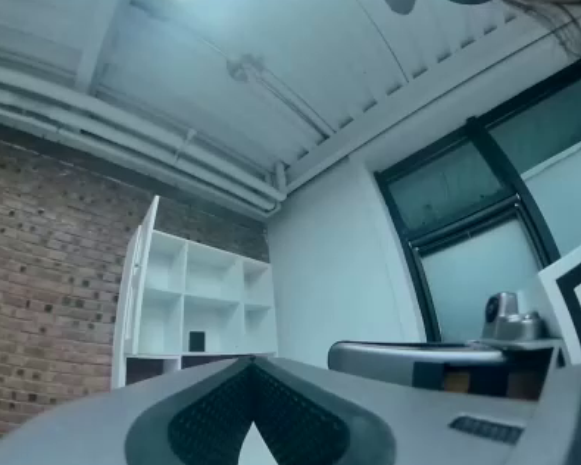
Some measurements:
Query: Camera-to-point at (x=296, y=292) range (meters)? Just the number.
Result: 1.81
Query: Who's farther from the camera here, the point at (x=208, y=299) or the open door at pixel (x=138, y=303)?
Result: point at (x=208, y=299)
Query: Estimate how far from the lens the point at (x=111, y=158) is. I need it in meters. Just the number.
Result: 1.25
Query: Measured from the camera, is the point at (x=109, y=265) farther than the point at (x=318, y=321)? (yes/no)
Result: No
Query: depth from camera for the point at (x=419, y=259)
I need it in meters. Just the number.
Result: 1.52
Query: What's the distance to the point at (x=334, y=221) from the camera position (meters)? Just the number.
Result: 1.80
Query: Next, the distance between the point at (x=109, y=265) and the open door at pixel (x=138, y=303). I need it in meters. Just the number.
Result: 0.68
Query: The point at (x=296, y=292) and the point at (x=318, y=321): distance (meters)? Just the number.
Result: 0.32
